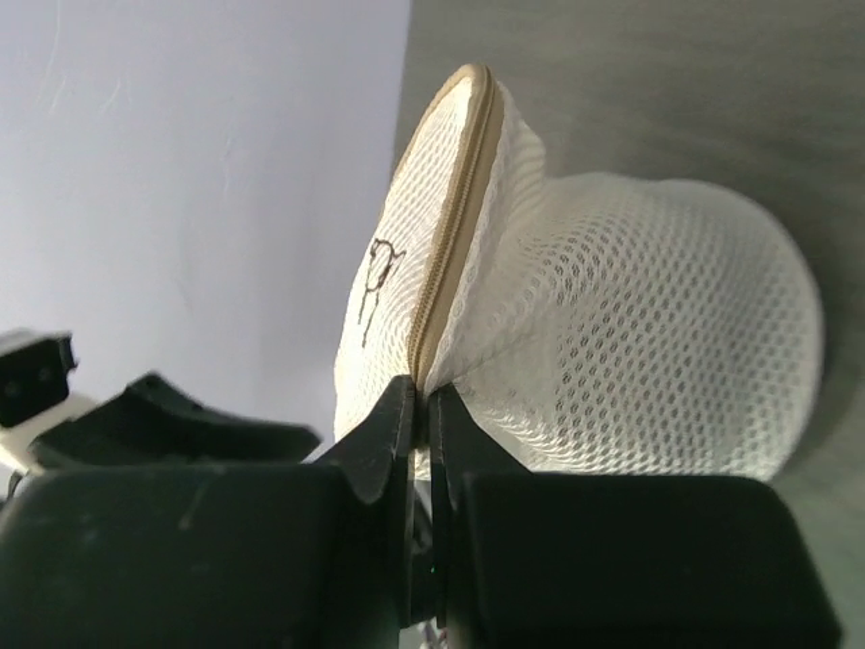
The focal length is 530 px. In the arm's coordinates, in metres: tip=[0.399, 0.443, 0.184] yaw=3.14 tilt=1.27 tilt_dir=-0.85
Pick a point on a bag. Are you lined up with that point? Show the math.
Bag: at (623, 325)
Spot straight below the gripper: (779, 356)
Offset right in the picture ≈ 0.015 m, ignoring height (the point only appears left of the landing spot because of the viewpoint)
Offset up in the picture ≈ 0.017 m
Picture right, in the arm's axes = (cos(yaw), sin(yaw)) = (cos(3.14), sin(3.14)) = (-1.000, 0.002)
Picture up, in the arm's axes = (-sin(yaw), cos(yaw)) = (-0.002, -1.000)
Move = offset right · picture right + offset up · picture up = 0.015 · (-1.000, 0.002) + 0.017 · (-0.002, -1.000) = (-0.015, -0.017) m
New position = tip + move = (0.399, 0.443) + (-0.015, -0.017) = (0.384, 0.426) m
Distance to move = √((-0.015)² + (-0.017)²) = 0.023 m
Lined up (within 0.02 m)? 0.023 ≥ 0.02, so no
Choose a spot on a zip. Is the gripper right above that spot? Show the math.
Zip: at (454, 230)
Spot straight below the gripper: (779, 356)
Offset right in the picture ≈ 0.017 m, ignoring height (the point only appears left of the landing spot because of the viewpoint)
Offset up in the picture ≈ 0.042 m
Picture right, in the arm's axes = (cos(yaw), sin(yaw)) = (cos(3.14), sin(3.14)) = (-1.000, 0.002)
Picture up, in the arm's axes = (-sin(yaw), cos(yaw)) = (-0.002, -1.000)
Move = offset right · picture right + offset up · picture up = 0.017 · (-1.000, 0.002) + 0.042 · (-0.002, -1.000) = (-0.017, -0.042) m
New position = tip + move = (0.399, 0.443) + (-0.017, -0.042) = (0.382, 0.401) m
Distance to move = √((-0.017)² + (-0.042)²) = 0.045 m
Lined up (within 0.02 m)? 0.045 ≥ 0.02, so no
